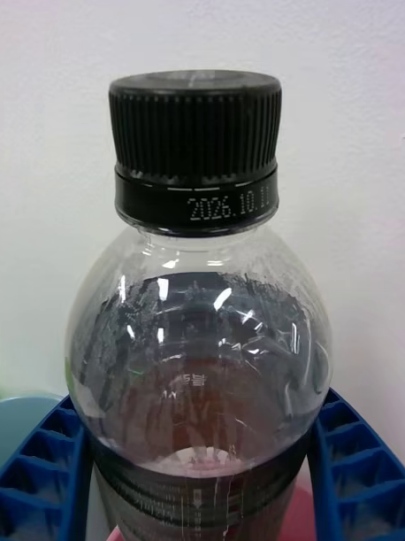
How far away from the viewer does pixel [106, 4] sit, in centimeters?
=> 20.2
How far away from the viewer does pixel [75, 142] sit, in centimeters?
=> 23.6
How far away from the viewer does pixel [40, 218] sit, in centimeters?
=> 27.2
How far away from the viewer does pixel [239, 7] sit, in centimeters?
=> 18.7
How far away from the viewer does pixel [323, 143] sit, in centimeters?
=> 20.5
